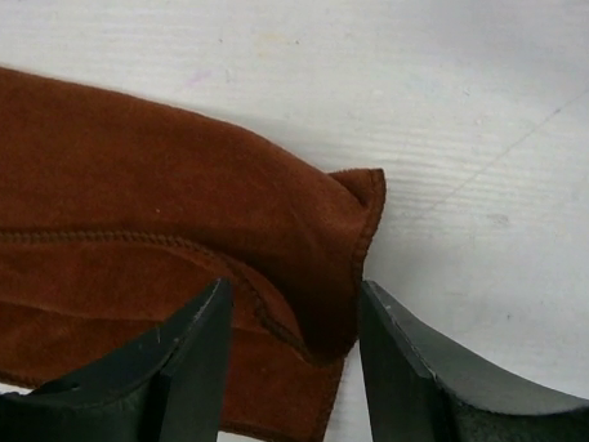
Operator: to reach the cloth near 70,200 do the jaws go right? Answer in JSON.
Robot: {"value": false}
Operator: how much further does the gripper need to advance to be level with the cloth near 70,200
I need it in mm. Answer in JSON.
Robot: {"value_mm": 81}
